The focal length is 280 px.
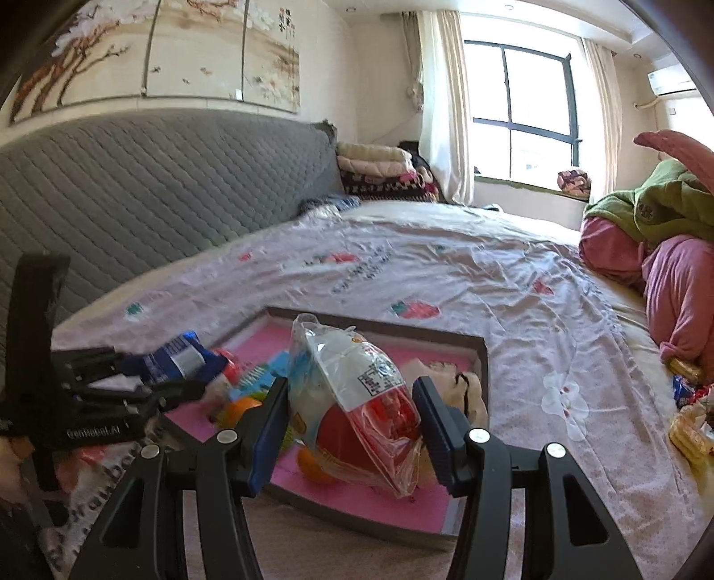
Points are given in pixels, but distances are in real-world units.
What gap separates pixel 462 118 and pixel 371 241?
219.5 cm

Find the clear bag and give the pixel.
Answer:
(357,402)

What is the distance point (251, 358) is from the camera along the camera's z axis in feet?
1.069

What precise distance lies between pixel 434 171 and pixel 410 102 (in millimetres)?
797

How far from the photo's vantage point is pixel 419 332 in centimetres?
31.8

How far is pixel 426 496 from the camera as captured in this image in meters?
0.157

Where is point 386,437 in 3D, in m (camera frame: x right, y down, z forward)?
(0.011, 0.042, 0.084)

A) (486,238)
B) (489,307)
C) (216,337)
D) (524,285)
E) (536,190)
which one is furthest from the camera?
(536,190)

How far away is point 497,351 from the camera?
1.023 ft

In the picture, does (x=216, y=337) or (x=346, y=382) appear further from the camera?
(x=216, y=337)

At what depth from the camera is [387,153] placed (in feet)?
5.398

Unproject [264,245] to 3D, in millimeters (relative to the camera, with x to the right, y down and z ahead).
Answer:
(-255, -192, 737)

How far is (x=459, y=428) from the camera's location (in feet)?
0.265

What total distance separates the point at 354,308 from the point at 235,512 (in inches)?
15.31

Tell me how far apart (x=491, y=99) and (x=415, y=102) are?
119.8 cm

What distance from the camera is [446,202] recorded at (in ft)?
7.461

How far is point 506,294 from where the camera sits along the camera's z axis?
443mm

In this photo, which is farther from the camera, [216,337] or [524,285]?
[524,285]
